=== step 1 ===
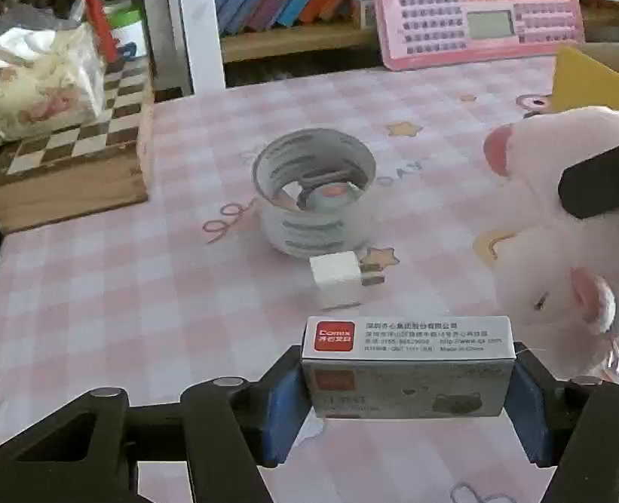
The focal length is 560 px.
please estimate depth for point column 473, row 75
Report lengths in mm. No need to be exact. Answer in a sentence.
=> The camera sees point column 473, row 75 at a depth of 655 millimeters.
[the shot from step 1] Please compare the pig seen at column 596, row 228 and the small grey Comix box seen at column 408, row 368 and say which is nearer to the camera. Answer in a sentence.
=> Between the pig seen at column 596, row 228 and the small grey Comix box seen at column 408, row 368, the lens is nearest to the small grey Comix box.
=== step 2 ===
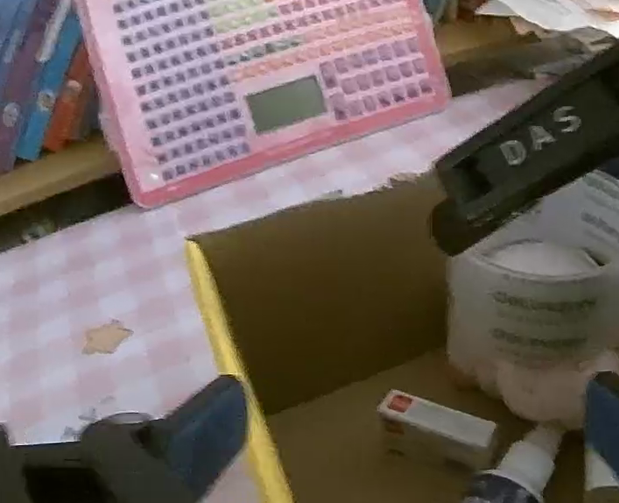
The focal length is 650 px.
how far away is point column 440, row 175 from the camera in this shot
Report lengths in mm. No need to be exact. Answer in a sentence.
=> Measured from the camera, point column 440, row 175 is 167 millimeters away.
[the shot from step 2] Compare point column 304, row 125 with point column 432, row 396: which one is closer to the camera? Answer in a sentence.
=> Of the two, point column 304, row 125 and point column 432, row 396, the one nearest the camera is point column 432, row 396.
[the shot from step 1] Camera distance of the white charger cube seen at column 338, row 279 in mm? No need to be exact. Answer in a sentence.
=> In camera coordinates, the white charger cube seen at column 338, row 279 has a depth of 338 millimeters.
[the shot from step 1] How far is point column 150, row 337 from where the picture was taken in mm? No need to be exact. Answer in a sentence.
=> Relative to the camera, point column 150, row 337 sits at a depth of 346 millimeters.
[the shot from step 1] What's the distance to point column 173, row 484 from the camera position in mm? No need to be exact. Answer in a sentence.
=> Point column 173, row 484 lies at roughly 262 millimeters from the camera.
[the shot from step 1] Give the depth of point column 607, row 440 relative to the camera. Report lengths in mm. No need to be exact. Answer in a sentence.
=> Looking through the camera, point column 607, row 440 is about 73 millimeters away.
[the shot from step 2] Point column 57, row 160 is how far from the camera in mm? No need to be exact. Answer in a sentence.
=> Looking through the camera, point column 57, row 160 is about 627 millimeters away.
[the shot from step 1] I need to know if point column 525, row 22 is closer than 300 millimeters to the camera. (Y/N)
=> N
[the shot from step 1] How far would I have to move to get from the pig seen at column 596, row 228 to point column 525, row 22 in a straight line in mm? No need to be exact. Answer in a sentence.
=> Between the pig seen at column 596, row 228 and point column 525, row 22, the distance is 641 millimeters.
